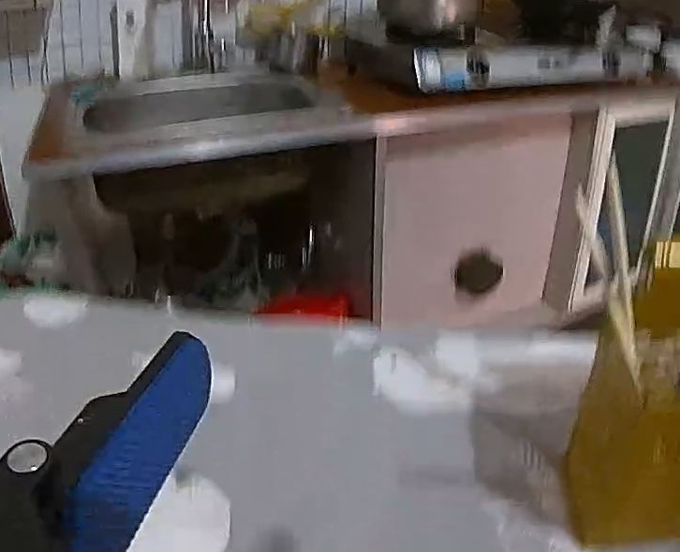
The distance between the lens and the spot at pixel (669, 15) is 1.716 m.
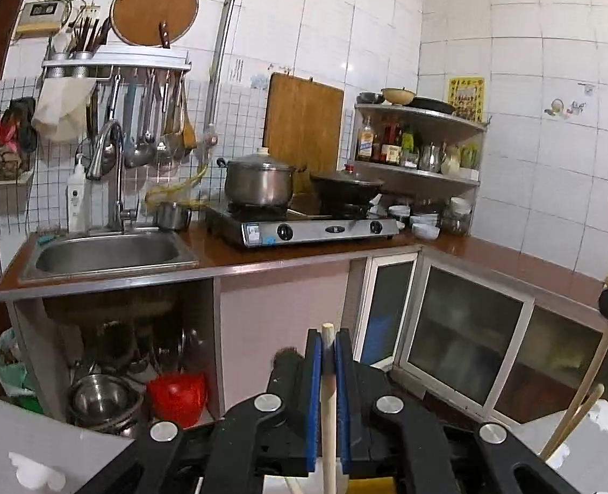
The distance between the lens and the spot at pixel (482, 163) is 1.646 m.
